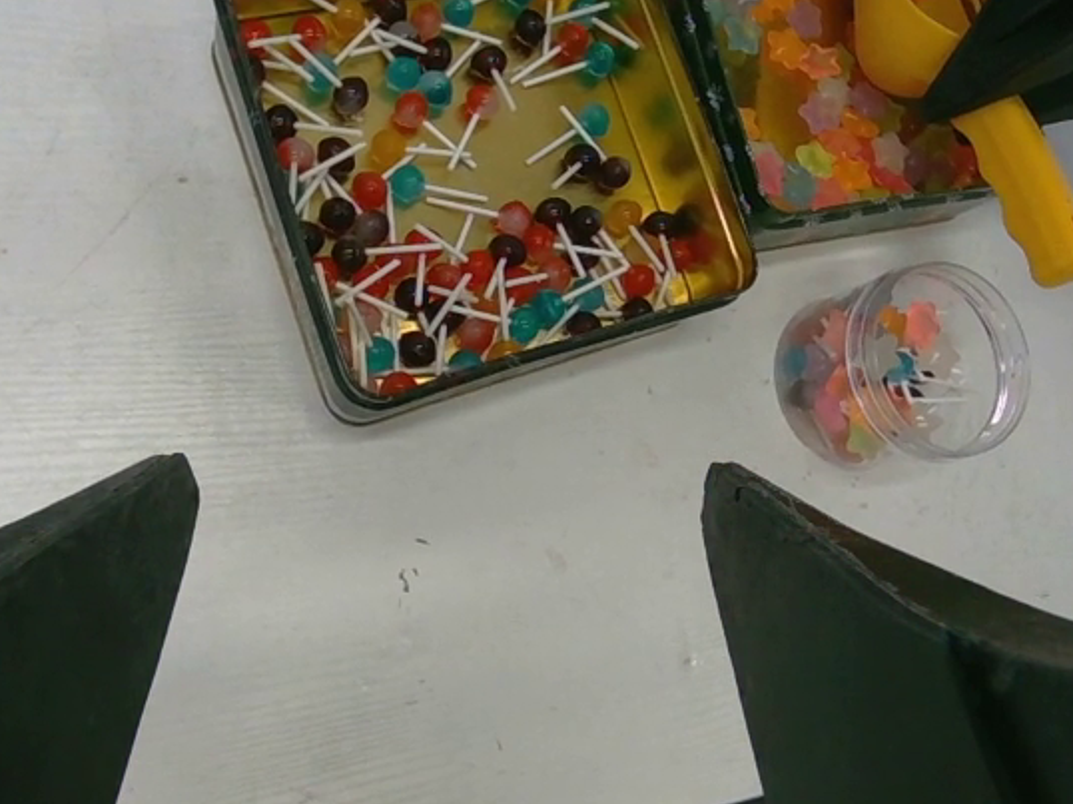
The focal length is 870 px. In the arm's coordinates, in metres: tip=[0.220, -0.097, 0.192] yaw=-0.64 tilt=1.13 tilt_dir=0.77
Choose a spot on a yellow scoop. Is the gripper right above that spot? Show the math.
Yellow scoop: at (906, 34)
Spot straight below the gripper: (307, 525)
Error right in the picture ≈ 0.247 m
Error up in the picture ≈ 0.220 m
Picture right, in the arm's axes = (cos(yaw), sin(yaw)) = (cos(-0.64), sin(-0.64)) = (0.802, -0.597)
Picture up, in the arm's axes = (-sin(yaw), cos(yaw)) = (0.597, 0.802)
Move = error right × picture right + error up × picture up = 0.247 × (0.802, -0.597) + 0.220 × (0.597, 0.802) = (0.329, 0.029) m
Target = tip + move = (0.220, -0.097) + (0.329, 0.029) = (0.549, -0.068) m
Distance to move = √(0.329² + 0.029²) = 0.330 m
Lined up (within 0.02 m)? 0.330 ≥ 0.02, so no
